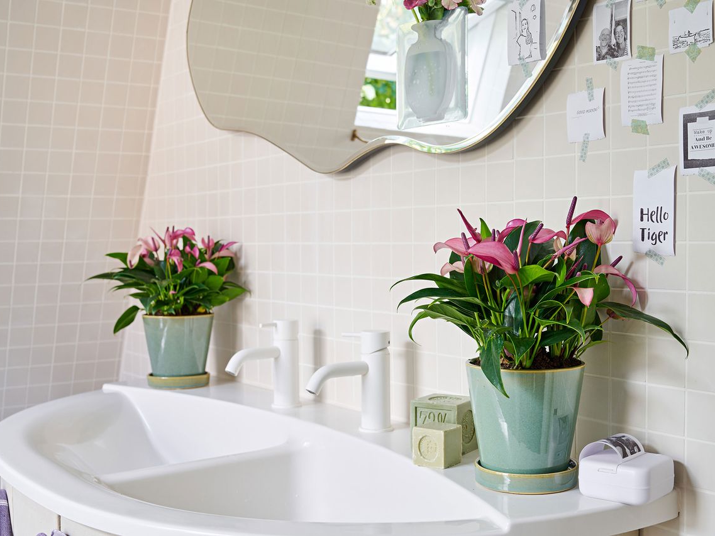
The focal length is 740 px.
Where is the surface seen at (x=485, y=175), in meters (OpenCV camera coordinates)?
(0.20, -0.15, 1.17)

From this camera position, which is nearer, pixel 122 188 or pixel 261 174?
pixel 261 174

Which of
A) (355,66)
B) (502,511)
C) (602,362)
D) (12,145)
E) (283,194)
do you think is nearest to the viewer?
(502,511)

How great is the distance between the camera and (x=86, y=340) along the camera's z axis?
216cm

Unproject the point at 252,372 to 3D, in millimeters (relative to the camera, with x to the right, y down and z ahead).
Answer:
(-244, 244, 1732)

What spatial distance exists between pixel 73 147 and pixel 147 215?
27 cm

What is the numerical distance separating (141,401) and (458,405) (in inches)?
33.0

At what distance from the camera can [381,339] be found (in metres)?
1.29

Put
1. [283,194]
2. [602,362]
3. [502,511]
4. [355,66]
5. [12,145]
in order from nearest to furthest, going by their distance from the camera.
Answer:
[502,511]
[602,362]
[355,66]
[283,194]
[12,145]

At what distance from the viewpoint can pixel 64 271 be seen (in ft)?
6.85

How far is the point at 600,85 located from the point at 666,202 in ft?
0.61

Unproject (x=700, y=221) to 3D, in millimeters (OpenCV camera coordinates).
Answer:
(421, -57, 911)

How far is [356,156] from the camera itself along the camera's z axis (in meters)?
1.38

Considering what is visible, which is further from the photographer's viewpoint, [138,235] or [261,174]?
[138,235]

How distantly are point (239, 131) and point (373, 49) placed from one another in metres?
0.49

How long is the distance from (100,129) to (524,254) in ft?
4.85

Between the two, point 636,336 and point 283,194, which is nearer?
point 636,336

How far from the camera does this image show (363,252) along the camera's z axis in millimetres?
1419

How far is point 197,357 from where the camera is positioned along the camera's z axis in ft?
5.55

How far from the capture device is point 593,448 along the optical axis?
916mm

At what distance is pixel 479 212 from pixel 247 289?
0.73 m

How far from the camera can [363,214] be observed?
1.42 m

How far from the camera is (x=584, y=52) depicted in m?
1.02
